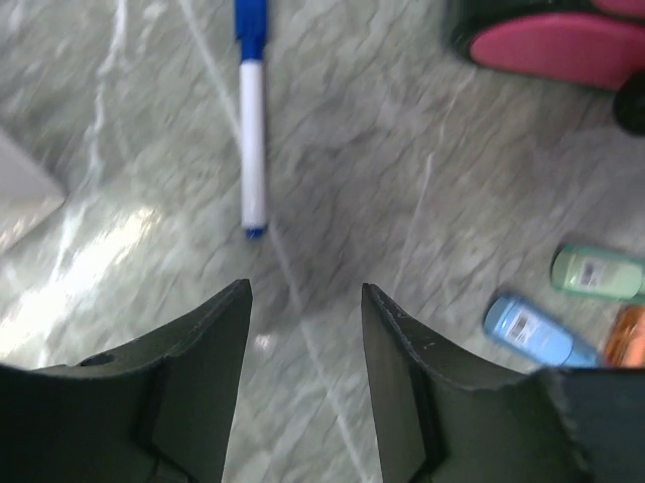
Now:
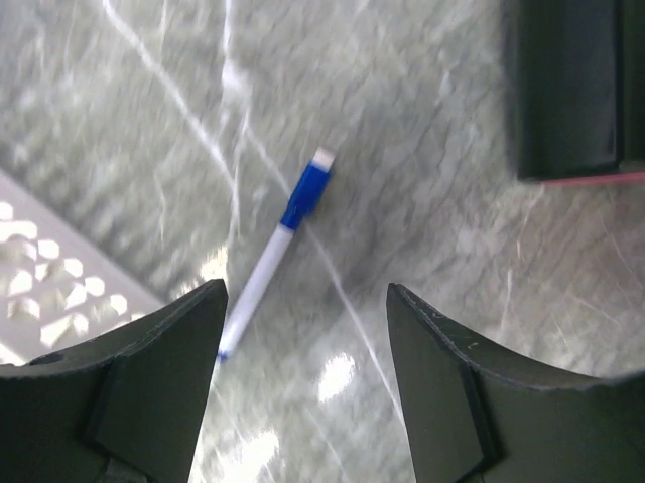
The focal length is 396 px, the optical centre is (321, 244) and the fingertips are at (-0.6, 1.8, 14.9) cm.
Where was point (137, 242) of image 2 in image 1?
out of view
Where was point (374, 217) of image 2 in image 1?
[290, 68]
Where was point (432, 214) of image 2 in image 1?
[355, 77]
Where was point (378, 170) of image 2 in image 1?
[299, 14]
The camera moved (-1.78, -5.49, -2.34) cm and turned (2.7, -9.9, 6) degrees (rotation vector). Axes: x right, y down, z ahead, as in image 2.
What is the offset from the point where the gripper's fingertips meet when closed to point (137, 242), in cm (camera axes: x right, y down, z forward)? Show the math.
Same point in image 1: out of view, so can't triangulate
Depth by eye ≈ 19.2 cm
Right of the camera = (x - centre x) × depth / focal length = (137 - 321) × 19.2 / 396 = -8.9 cm
Down from the camera = (y - centre y) × depth / focal length = (242 - 244) × 19.2 / 396 = -0.1 cm
From the fingertips = (right, down, depth) - fingertips = (-8.9, -0.1, 19.2) - (-0.6, 1.8, 14.9) = (-8.3, -1.9, 4.3) cm
Between the fingers? no
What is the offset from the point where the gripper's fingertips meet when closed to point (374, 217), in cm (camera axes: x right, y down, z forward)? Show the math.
Same point in image 1: (290, 68)
Lens distortion: small
With the camera's turn undone = (290, 68) rotated by (-2.7, 9.9, -6) degrees = (342, 91)
Shift in y = 91 - 217 = -126 px
Pixels from centre = 91 - 244 = -153 px
Depth = (focal length × move down - pixels from centre × move ahead) / shift = (396 × (-5.49) - (-153) × (-2.34)) / (-126) = (-2174.04 - 358.02) / (-126) = -2532.06 / (-126) = 20.1 cm
Right of the camera = (x - centre x) × depth / focal length = (374 - 321) × 20.1 / 396 = 2.7 cm
Down from the camera = (y - centre y) × depth / focal length = (217 - 244) × 20.1 / 396 = -1.4 cm
From the fingertips = (right, down, depth) - fingertips = (2.7, -1.4, 20.1) - (-0.6, 1.8, 14.9) = (3.3, -3.2, 5.2) cm
Between the fingers? no
